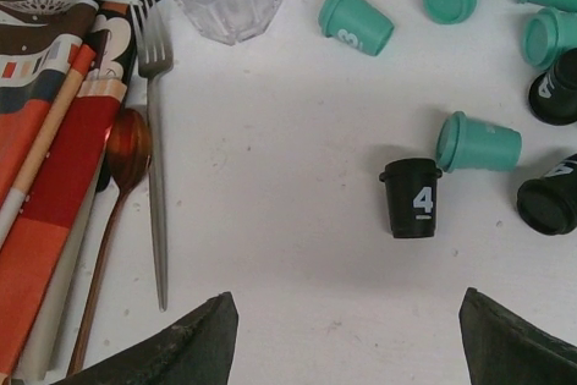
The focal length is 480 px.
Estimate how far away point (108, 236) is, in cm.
32.0
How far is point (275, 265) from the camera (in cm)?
30.1
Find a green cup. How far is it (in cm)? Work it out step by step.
Pixel: (349, 20)
Edge pixels: (326, 0), (384, 46)
Span in the image = √((384 − 326)² + (46 − 0)²) = 74 px
Physical span ≈ 4.7 cm
Distance = focal length × physical span ÷ span in the image = 480 × 4.7 ÷ 74 = 30.5 cm
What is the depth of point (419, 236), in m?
0.27
